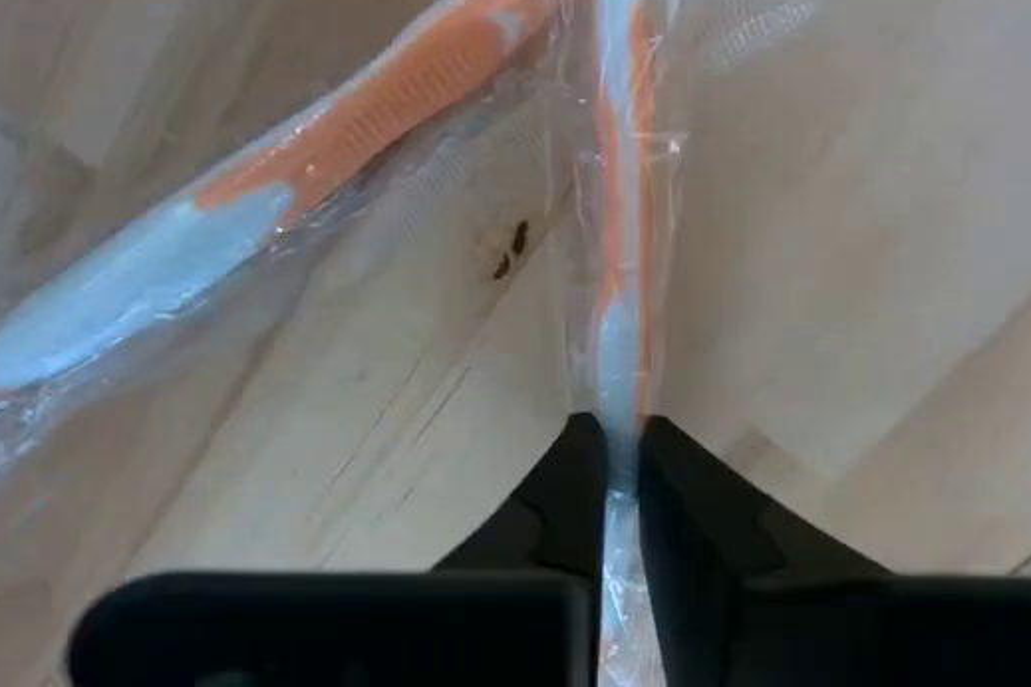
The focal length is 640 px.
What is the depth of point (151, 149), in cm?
8.8
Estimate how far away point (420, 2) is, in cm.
8.1
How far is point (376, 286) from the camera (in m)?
0.095
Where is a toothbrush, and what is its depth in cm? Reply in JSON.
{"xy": [195, 237], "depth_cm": 9.2}
